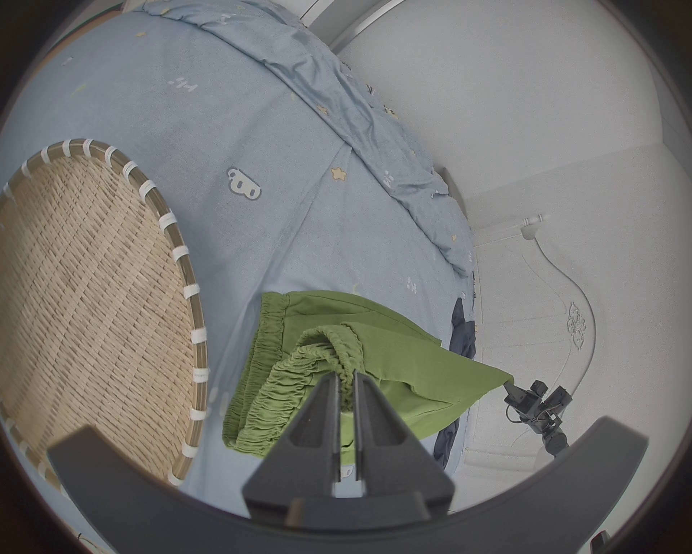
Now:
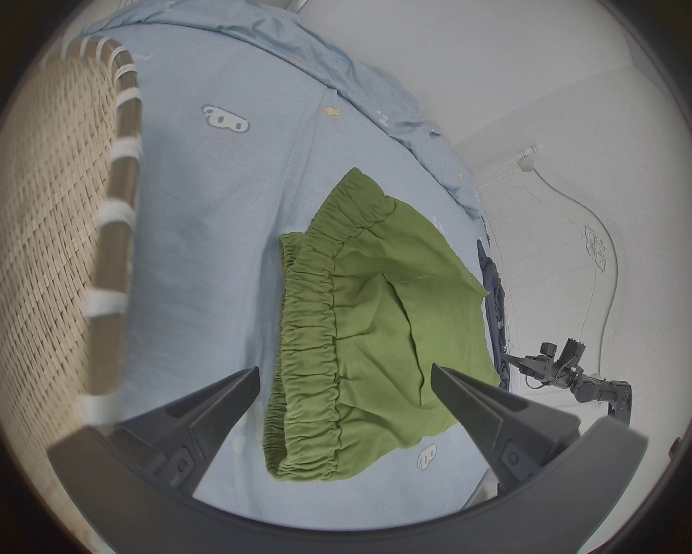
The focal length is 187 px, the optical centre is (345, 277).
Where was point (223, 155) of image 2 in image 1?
[236, 222]
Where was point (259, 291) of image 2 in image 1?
[241, 327]
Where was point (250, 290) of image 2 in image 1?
[236, 326]
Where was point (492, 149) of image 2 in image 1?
[500, 210]
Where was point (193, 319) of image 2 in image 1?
hidden
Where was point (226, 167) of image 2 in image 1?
[236, 233]
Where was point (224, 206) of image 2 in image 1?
[230, 265]
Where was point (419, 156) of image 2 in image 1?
[415, 217]
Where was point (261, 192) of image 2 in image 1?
[257, 256]
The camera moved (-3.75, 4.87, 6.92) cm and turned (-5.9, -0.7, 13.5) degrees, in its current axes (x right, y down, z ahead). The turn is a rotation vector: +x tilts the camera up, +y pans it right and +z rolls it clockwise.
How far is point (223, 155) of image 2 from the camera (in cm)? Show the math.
Match in image 1: (236, 222)
Lens distortion: too large to triangulate
Depth ≈ 12.2 cm
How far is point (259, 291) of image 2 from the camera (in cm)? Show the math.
Match in image 1: (241, 327)
Lens distortion: too large to triangulate
Depth ≈ 11.8 cm
